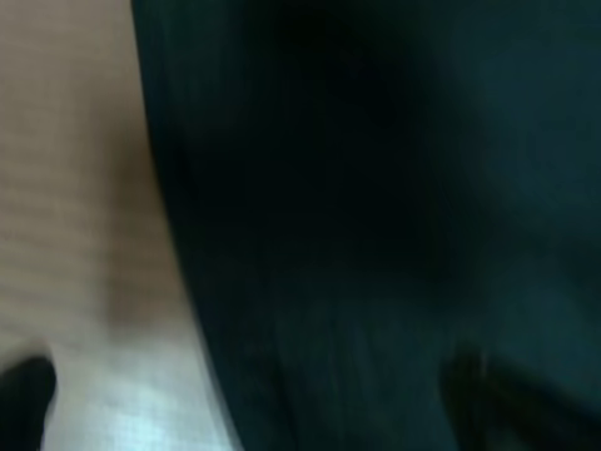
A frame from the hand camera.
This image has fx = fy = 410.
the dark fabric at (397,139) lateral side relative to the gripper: Right
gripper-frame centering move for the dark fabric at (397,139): Right: 6 centimeters, up: 3 centimeters
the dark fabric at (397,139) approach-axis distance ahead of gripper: 9 centimeters
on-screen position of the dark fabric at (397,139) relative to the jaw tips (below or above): Above
